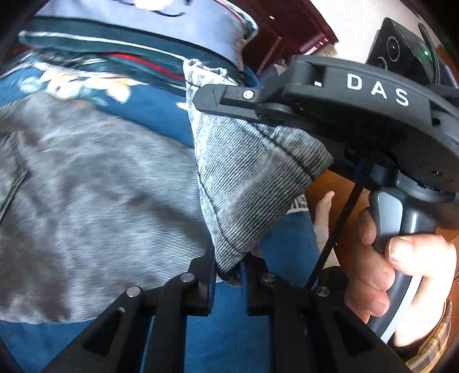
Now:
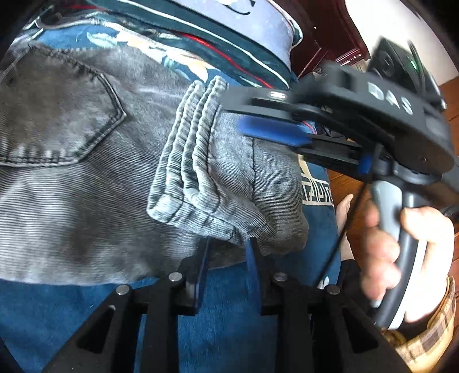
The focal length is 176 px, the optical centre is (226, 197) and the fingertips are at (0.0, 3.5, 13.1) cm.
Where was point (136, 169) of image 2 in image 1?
[36, 224]
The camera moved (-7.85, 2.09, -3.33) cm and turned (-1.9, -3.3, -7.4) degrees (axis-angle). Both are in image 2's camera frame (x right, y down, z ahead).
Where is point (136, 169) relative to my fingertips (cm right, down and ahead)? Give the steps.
Match in image 1: (36, 224)
Lens distortion: too large to triangulate
Estimated depth ≈ 11.5 cm
Right of the camera ≈ -6.5 cm
Down from the camera ≈ -2.0 cm
From the fingertips = (right, down, depth) − fingertips = (-6.5, -2.0, 11.5) − (0.0, 3.5, 13.1) = (-6.5, -5.5, -1.6) cm
Between the fingers? no
